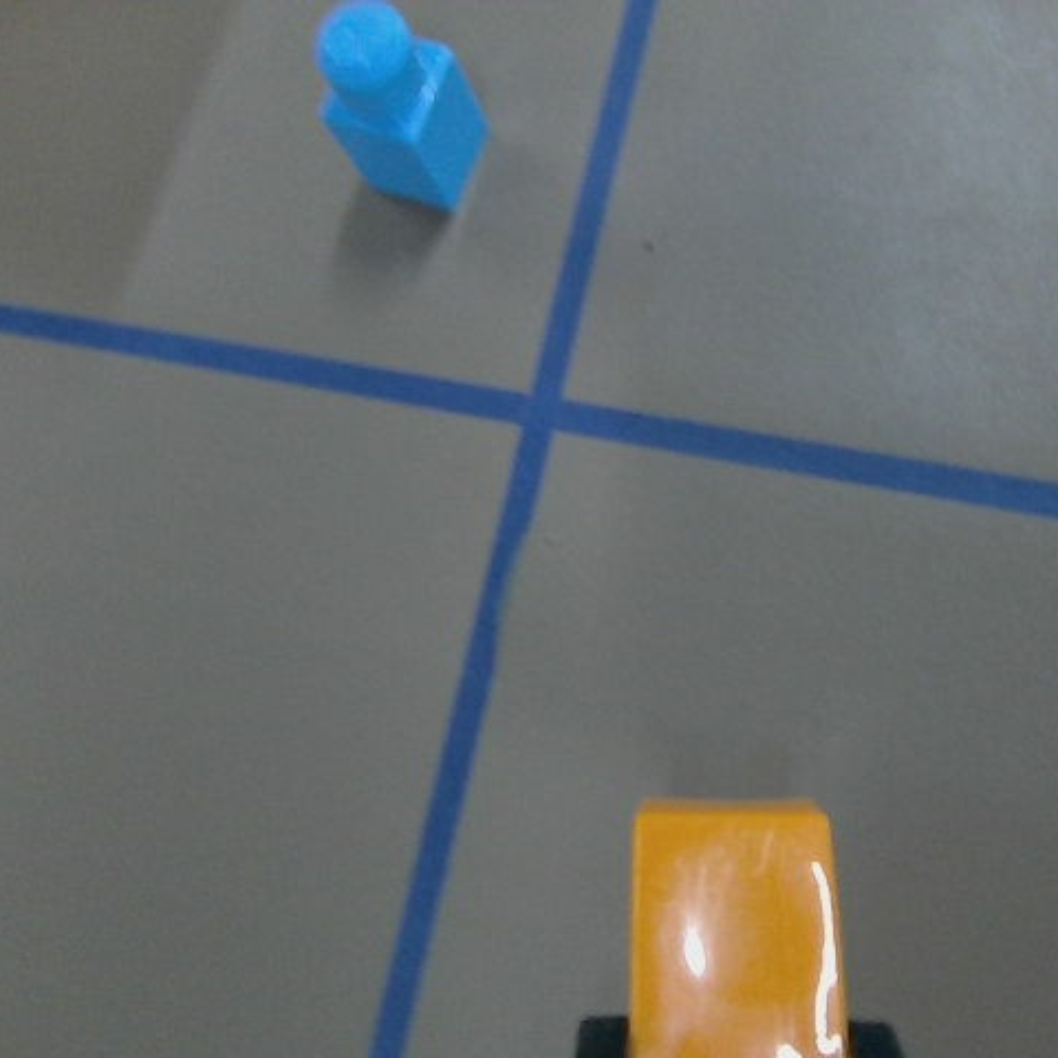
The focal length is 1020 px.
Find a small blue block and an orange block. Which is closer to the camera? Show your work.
Small blue block: at (402, 111), depth ≈ 28.6 cm
Orange block: at (735, 924), depth ≈ 16.6 cm
Depths: 16.6 < 28.6
Answer: orange block
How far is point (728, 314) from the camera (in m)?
0.304
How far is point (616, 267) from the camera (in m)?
0.312
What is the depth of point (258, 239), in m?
0.331
